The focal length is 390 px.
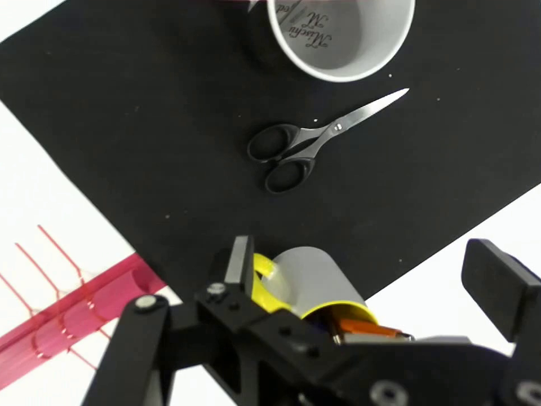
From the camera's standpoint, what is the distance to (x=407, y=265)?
406mm

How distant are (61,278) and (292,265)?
0.666 feet

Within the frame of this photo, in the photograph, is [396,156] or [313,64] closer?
[313,64]

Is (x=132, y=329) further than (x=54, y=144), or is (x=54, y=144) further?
(x=54, y=144)

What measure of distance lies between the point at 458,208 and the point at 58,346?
15.75 inches

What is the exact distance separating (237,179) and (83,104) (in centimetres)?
13.4

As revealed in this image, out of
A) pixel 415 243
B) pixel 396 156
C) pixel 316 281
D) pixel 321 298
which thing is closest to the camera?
pixel 321 298

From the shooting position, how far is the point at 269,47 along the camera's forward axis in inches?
12.28

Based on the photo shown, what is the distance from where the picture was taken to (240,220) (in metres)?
0.355

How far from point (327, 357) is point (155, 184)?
27.6 cm

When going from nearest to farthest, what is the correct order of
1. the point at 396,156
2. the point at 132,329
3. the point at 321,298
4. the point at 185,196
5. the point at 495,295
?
the point at 132,329 → the point at 495,295 → the point at 321,298 → the point at 185,196 → the point at 396,156

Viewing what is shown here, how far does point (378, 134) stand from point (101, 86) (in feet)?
0.780

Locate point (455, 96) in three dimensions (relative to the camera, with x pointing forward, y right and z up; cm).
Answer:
(35.8, 17.4, 10.0)

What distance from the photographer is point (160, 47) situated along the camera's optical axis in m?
0.299

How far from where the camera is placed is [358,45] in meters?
0.285

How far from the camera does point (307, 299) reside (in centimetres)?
29.5

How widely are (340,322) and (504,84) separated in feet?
0.896

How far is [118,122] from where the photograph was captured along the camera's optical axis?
310 mm

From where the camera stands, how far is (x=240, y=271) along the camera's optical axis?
0.424 ft

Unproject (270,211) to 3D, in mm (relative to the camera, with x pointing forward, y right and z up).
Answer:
(357, 0, -8)

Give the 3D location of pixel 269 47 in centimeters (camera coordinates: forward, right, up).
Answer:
(31.2, 0.0, 12.6)

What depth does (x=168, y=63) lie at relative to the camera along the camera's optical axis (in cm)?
30.4
